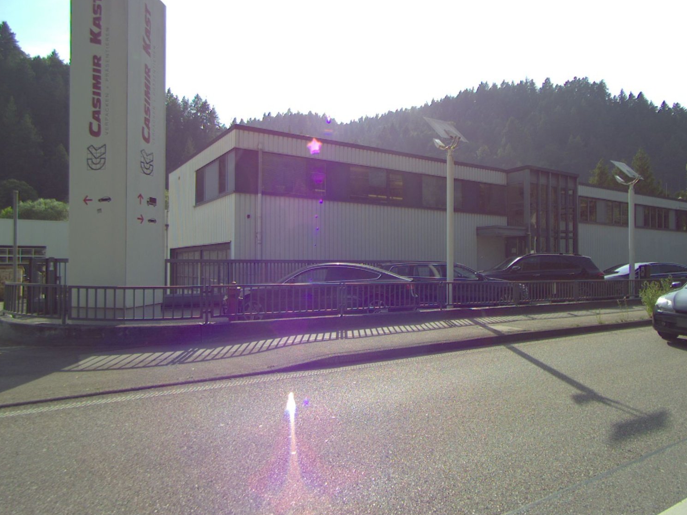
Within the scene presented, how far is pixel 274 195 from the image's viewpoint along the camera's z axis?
1727 cm

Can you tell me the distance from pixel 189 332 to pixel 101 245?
88.8 inches

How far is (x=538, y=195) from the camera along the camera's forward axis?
28.2 meters

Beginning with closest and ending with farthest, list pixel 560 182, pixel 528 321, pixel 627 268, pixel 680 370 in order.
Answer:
pixel 680 370
pixel 528 321
pixel 627 268
pixel 560 182

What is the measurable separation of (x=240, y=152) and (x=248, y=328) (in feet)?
34.3

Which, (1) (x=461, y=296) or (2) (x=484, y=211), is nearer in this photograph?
(1) (x=461, y=296)

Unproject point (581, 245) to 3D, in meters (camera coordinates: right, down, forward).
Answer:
(14.80, -0.72, 29.43)

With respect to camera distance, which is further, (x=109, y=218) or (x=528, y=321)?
(x=528, y=321)

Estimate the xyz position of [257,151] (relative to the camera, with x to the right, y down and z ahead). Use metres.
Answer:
(-3.21, -3.79, 16.68)

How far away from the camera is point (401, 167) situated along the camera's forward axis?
20896 millimetres

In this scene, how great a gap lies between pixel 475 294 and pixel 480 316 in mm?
2653

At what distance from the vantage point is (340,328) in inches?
326

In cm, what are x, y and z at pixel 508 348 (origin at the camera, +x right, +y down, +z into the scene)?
(260, 139, 740)

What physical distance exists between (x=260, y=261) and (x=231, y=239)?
4.56 feet

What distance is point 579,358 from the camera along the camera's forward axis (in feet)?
22.7

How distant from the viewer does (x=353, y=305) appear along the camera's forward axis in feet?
29.7

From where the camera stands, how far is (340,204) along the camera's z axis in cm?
1903

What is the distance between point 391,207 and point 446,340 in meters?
13.5

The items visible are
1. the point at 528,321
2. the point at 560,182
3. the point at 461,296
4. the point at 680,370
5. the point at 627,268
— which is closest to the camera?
the point at 680,370

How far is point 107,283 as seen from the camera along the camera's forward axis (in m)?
6.86

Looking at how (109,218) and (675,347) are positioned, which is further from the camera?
(675,347)

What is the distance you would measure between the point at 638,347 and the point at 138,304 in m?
8.59

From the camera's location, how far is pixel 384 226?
66.9 feet
